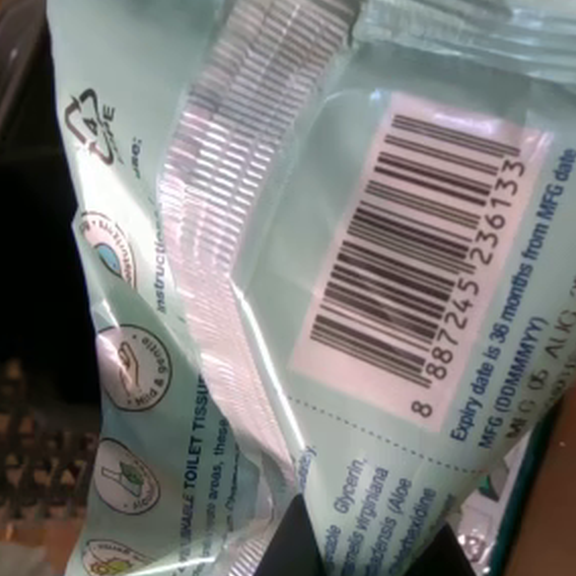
Give an estimate of the overall length of the barcode. Give it in cm. Answer: About 3.0 cm.
need width of the barcode
Give it in cm. Answer: About 1.6 cm.
Depth estimate for the barcode, please. Give it in cm. Answer: About 6.1 cm.
Estimate how far from the lens the packet at pixel (465, 147) is. Give it in cm. Answer: About 6.1 cm.
